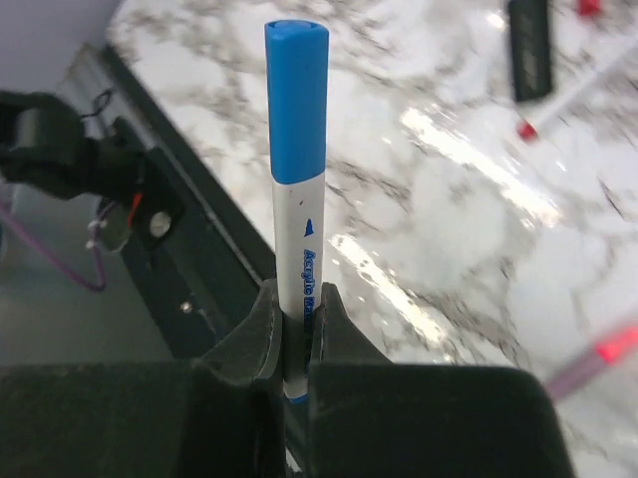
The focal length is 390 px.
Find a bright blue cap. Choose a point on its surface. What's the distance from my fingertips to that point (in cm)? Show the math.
Where the fingertips would meet: pixel (305, 292), depth ≈ 14.9 cm
Bright blue cap: pixel (295, 42), depth ≈ 6.9 cm
Ahead = object depth − fingertip depth = 6.9 − 14.9 = -8.0 cm
Right of the fingertips ≈ 0.1 cm
Down from the fingertips ≈ -5.5 cm
Straight-line distance = √(ahead² + right² + down²) = √((-8.0)² + 0.1² + (-5.5)²) = 9.7 cm
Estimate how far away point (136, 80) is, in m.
0.495
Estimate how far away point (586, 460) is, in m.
0.218
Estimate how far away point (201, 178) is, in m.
0.409
